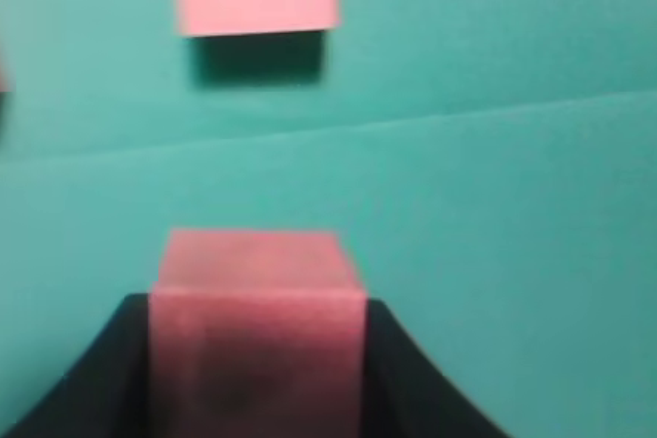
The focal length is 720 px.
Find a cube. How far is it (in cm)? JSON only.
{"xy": [258, 311], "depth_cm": 9.9}
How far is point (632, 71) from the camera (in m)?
0.179
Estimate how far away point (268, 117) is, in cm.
17.9
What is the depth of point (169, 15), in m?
0.174
